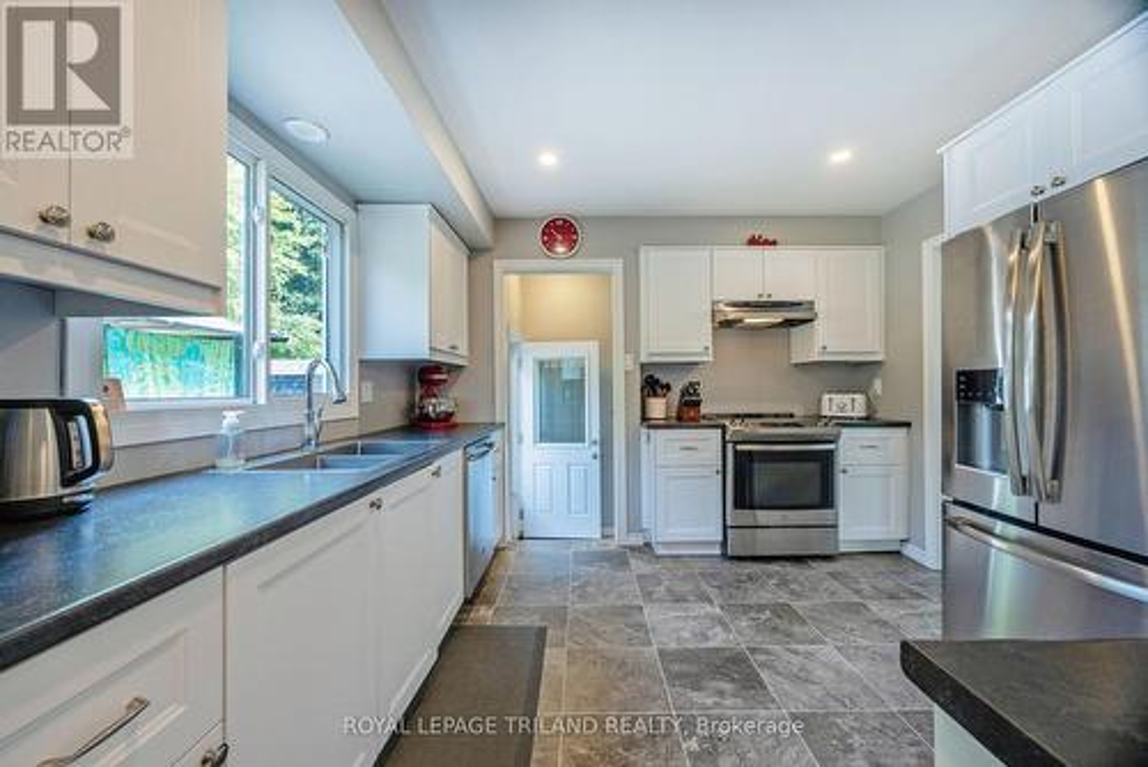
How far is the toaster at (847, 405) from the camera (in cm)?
397.5
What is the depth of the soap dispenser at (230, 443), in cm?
168.3
